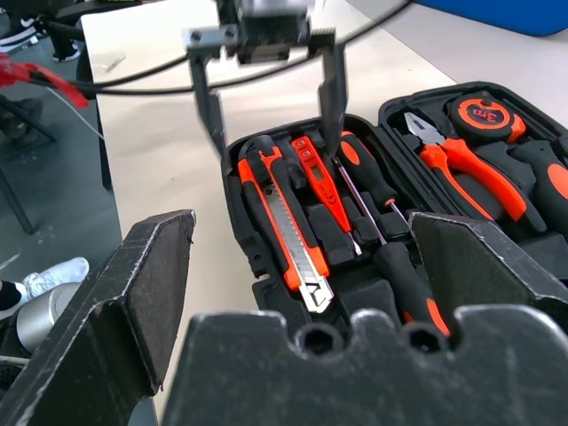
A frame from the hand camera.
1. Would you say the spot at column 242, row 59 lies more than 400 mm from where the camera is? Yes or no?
No
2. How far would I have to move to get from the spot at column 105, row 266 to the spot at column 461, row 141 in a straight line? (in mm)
303
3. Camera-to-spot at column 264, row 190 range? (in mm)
280
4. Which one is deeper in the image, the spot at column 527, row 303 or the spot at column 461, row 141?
spot at column 461, row 141
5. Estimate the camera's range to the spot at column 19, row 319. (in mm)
364
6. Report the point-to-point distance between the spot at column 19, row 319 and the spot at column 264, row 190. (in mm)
302
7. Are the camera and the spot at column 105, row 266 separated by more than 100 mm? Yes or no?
No
